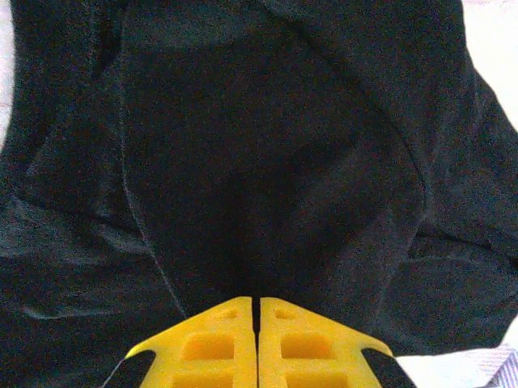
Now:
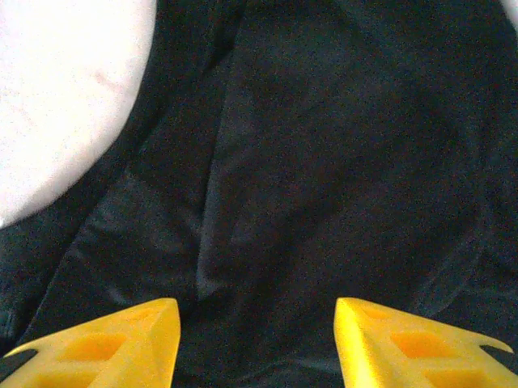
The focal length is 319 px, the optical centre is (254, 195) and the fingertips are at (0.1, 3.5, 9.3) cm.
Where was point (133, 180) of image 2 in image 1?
[26, 208]
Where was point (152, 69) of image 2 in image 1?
[25, 72]
